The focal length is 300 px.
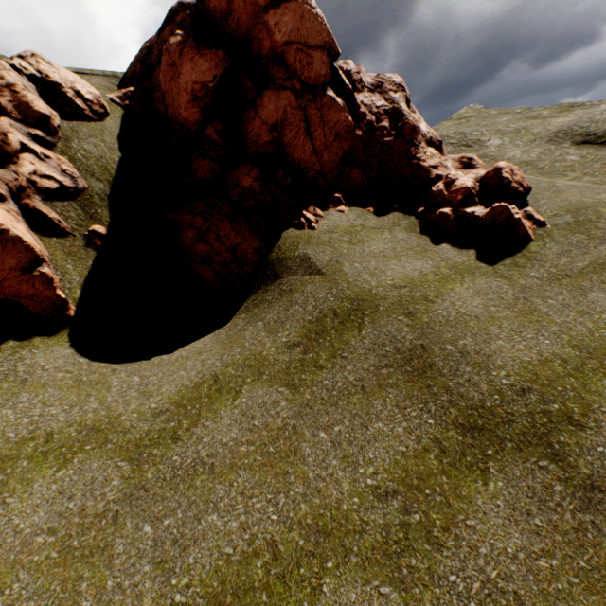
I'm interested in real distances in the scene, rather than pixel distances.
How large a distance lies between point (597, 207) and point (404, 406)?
9349 mm

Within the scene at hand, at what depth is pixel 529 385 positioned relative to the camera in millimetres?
5391

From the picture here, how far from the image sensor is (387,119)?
38.6ft

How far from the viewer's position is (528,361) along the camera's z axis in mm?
5723

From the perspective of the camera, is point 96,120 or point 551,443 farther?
point 96,120

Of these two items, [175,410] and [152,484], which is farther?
[175,410]

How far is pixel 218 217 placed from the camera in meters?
9.67

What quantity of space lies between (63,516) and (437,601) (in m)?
5.40

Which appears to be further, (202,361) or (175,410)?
(202,361)

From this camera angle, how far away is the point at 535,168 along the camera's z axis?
2300 cm

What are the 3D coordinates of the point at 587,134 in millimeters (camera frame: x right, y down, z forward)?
(23095, -13642, 24594)

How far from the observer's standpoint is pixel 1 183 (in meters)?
7.41

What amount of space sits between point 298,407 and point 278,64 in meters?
10.3

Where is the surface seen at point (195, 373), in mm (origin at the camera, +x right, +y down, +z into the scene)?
(-2368, 1554, 6676)

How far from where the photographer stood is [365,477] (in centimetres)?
486

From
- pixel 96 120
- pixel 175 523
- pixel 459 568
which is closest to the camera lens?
pixel 459 568

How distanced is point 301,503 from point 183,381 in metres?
3.50

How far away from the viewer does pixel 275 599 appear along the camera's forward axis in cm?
387

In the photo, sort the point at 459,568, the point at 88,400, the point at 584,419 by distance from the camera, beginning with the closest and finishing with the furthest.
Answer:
the point at 459,568
the point at 584,419
the point at 88,400

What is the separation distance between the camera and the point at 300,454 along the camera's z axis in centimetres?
516

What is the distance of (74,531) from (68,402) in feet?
8.29

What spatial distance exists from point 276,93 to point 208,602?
11.9 m

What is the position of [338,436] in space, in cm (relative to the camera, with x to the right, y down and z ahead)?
(63, 235, 535)
